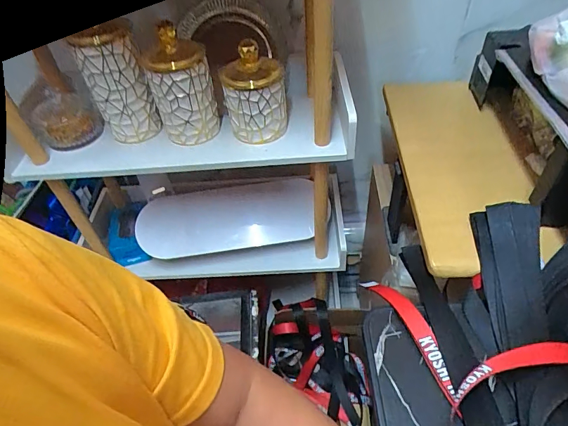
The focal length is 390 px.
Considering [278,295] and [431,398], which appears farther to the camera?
[278,295]

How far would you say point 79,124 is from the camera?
758 mm

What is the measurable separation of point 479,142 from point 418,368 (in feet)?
1.288

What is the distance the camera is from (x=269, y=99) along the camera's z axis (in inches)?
25.77

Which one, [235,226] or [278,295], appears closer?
[235,226]

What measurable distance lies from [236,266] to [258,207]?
150 millimetres

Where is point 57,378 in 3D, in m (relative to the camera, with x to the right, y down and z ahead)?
(-0.120, 0.088, 0.208)

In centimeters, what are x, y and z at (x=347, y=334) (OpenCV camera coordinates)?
(16.9, 32.5, 104.5)

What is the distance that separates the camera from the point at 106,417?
225 millimetres

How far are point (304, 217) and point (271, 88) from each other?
34.9 cm

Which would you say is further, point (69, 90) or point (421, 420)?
point (69, 90)

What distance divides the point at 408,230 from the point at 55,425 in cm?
62.6

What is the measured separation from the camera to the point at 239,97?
2.141ft

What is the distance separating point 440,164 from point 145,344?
52.8cm

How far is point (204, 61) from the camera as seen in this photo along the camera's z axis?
2.211 ft

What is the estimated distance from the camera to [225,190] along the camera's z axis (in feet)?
3.153

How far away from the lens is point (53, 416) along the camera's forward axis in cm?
20.2

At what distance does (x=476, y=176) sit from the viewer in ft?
1.945

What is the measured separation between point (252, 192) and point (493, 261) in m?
0.596

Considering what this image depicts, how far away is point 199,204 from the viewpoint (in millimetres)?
968

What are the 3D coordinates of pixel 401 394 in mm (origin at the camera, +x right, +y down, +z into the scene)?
(126, 194, 420)

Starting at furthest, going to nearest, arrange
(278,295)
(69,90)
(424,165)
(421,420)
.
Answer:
(278,295)
(69,90)
(424,165)
(421,420)

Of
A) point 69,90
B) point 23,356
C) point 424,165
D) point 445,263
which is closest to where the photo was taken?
point 23,356
